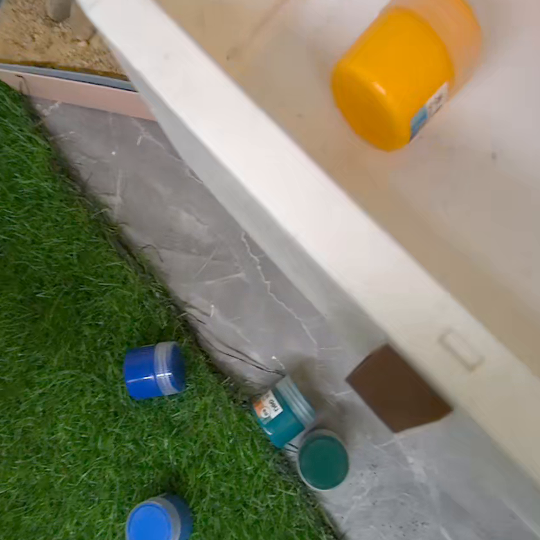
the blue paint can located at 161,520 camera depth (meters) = 0.277
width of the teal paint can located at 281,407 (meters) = 0.034
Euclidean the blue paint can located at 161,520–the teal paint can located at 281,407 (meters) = 0.102
